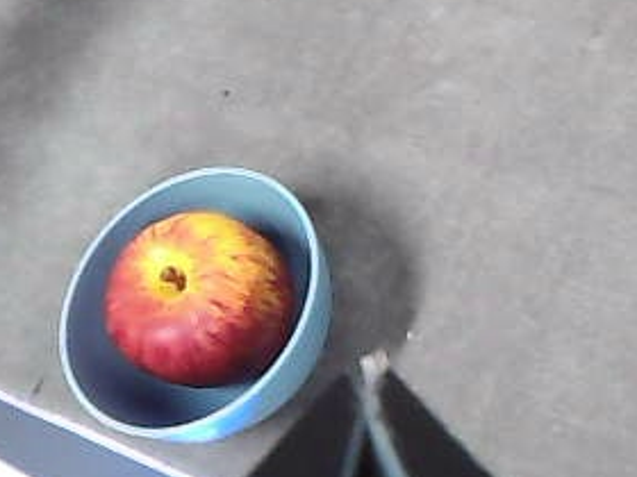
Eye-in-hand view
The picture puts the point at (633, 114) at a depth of 44 cm.
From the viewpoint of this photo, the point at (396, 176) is 48 cm away.
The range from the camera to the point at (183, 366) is 42 cm.
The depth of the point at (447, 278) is 44 cm.
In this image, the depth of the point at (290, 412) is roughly 45 cm.
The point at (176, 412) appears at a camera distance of 44 cm.
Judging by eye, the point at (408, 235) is 46 cm from the camera.
